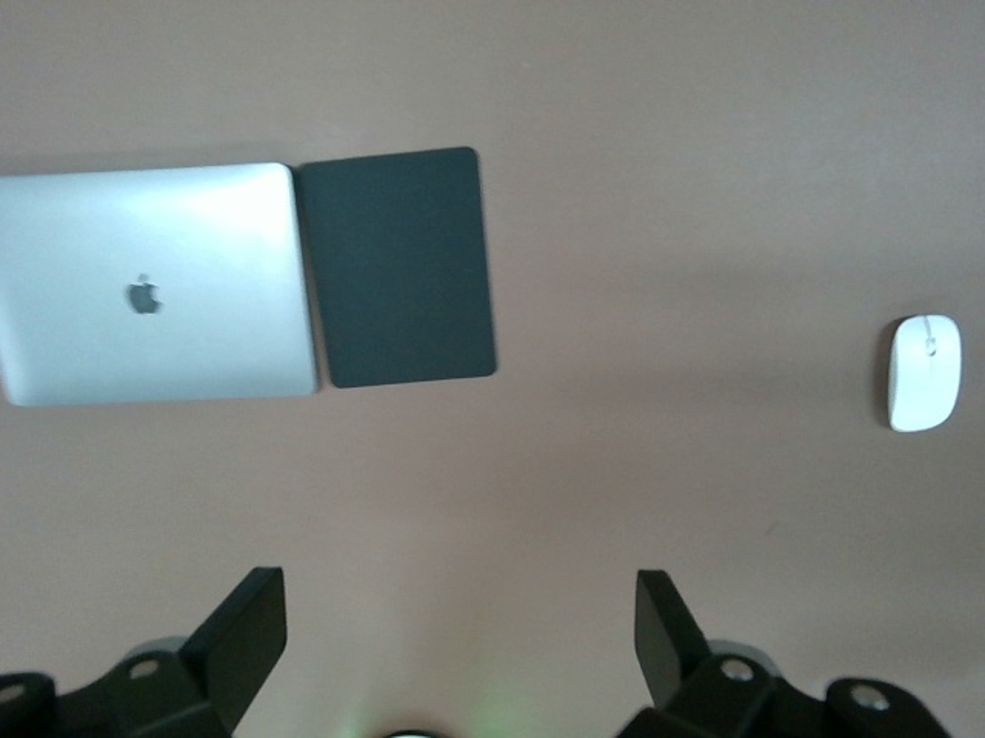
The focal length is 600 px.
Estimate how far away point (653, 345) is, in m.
0.564
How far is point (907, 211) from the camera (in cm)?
53.0
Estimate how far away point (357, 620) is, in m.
0.647
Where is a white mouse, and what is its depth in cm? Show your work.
Position in the image: (925, 365)
Edges: (924, 315), (924, 429)
Apparent size = 429 − 315 = 114 px
Physical size ≈ 11.1 cm
Distance from the camera = focal length × physical size / apparent size = 600 × 11.1 / 114 = 58.4 cm
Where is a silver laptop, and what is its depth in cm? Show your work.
Position in the image: (151, 285)
Edges: (148, 171), (160, 399)
Apparent size = √((160 − 148)² + (399 − 171)²) = 228 px
Physical size ≈ 21.3 cm
Distance from the camera = focal length × physical size / apparent size = 600 × 21.3 / 228 = 56.1 cm
